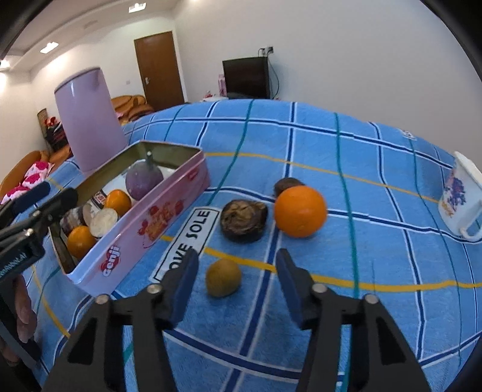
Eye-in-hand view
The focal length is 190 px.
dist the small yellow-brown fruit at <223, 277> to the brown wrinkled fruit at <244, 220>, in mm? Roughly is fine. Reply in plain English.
Straight-line distance, the small yellow-brown fruit at <223, 277> to the brown wrinkled fruit at <244, 220>: 53 millimetres.
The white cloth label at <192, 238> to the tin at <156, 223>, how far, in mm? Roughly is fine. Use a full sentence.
In the real scene, the white cloth label at <192, 238> and the tin at <156, 223> are separated by 40 millimetres, point to point.
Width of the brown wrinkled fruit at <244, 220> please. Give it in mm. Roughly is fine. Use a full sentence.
In reality, the brown wrinkled fruit at <244, 220> is 41 millimetres wide.
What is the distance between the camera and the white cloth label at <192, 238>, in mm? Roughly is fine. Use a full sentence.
The white cloth label at <192, 238> appears at a camera distance of 169 millimetres.
